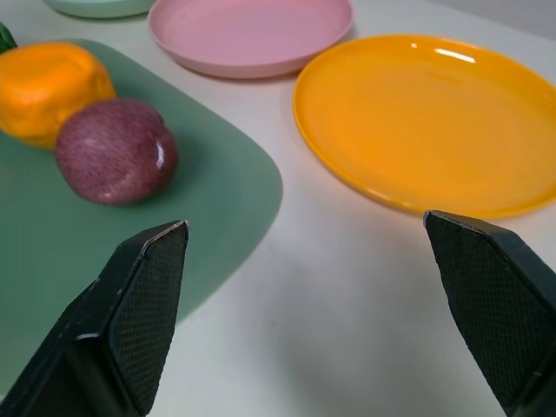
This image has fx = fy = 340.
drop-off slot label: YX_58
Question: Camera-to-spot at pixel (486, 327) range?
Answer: 7.3 cm

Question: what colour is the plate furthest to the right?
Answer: It's a yellow-orange colour.

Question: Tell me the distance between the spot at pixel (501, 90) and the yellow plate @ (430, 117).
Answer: 7.5 cm

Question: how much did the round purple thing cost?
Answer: Can't tell the price of the round purple item from a photo.

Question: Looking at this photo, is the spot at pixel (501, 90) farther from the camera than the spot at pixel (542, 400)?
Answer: Yes

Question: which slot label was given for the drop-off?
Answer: The drop-off slot label is YX_58.

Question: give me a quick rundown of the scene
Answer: A pale tabletop holds a few plates towards the back, with a flat green mat on the left. Two rounded, fruit-like items sit on the mat, and the black gripper fingers show at the bottom corners.

